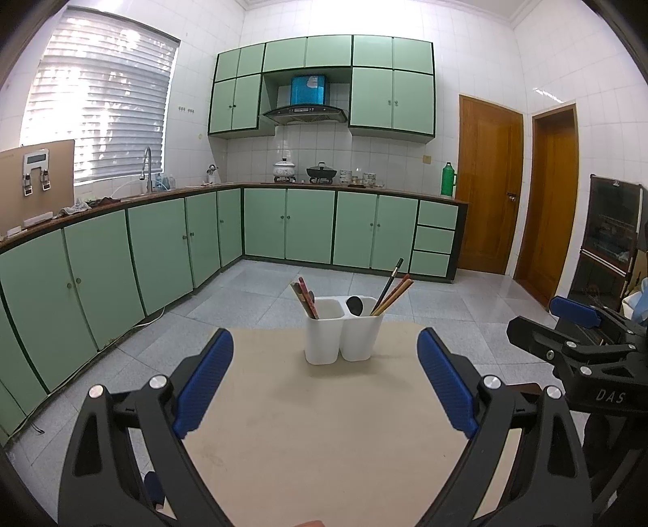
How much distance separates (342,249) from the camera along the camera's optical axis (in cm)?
228.9

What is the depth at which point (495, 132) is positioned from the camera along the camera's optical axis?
2.028 meters

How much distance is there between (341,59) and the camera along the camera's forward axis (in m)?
1.742

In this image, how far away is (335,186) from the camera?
6.963 ft

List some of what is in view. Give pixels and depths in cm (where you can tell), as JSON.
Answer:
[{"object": "beige table", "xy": [316, 430], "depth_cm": 32.6}, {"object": "white two-compartment utensil holder", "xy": [343, 339], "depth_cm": 46.8}, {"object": "dark cabinet", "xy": [612, 243]}, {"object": "green thermos", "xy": [448, 179], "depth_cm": 203.5}, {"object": "dark spoon", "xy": [354, 305], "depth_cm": 48.4}]

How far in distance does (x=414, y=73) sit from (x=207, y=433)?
2634mm

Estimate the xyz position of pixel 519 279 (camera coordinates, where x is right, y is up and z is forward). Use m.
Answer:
(2.341, -0.162, 2.327)

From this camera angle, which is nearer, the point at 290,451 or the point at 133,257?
the point at 290,451

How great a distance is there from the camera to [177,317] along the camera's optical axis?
1.403 meters

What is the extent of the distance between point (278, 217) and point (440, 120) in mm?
2025

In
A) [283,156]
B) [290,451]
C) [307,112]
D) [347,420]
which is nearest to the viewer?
[290,451]

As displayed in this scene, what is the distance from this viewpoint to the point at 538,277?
1960 mm

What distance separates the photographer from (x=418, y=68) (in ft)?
5.351

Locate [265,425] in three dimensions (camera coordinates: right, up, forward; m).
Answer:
(-0.095, -0.252, 0.326)

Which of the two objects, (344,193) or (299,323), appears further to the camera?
(344,193)

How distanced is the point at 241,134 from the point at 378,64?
5.398 feet

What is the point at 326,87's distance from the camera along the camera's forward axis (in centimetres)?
213.5

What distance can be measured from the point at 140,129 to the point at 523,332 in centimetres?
234.5
